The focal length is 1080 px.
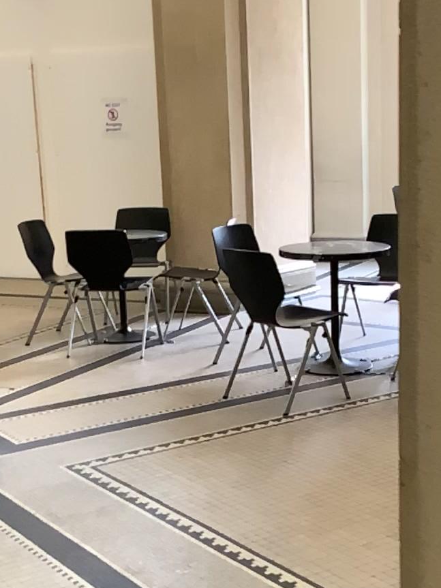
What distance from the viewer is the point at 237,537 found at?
12.6 feet

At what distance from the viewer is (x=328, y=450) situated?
184 inches

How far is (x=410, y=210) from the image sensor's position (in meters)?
1.12

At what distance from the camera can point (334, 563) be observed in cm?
356

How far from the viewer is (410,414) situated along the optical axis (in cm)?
113

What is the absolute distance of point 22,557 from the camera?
12.2 feet

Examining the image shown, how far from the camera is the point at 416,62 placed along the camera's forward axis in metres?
1.11
